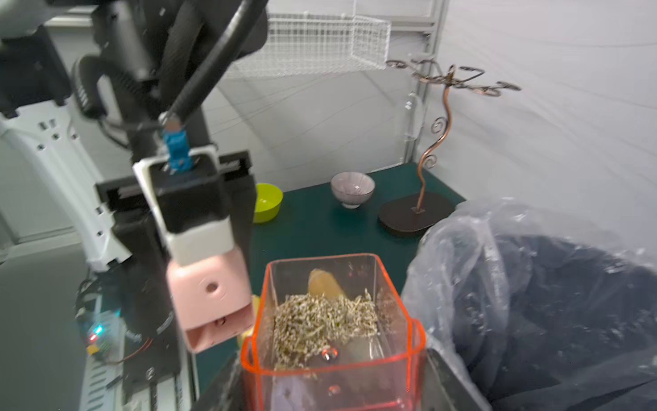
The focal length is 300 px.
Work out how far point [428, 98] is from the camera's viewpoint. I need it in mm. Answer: Approximately 853 mm
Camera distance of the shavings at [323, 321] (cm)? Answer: Approximately 14.1 cm
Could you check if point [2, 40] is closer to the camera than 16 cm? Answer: Nope
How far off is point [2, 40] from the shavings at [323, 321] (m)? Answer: Approximately 0.373 m
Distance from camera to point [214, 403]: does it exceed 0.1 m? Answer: Nope
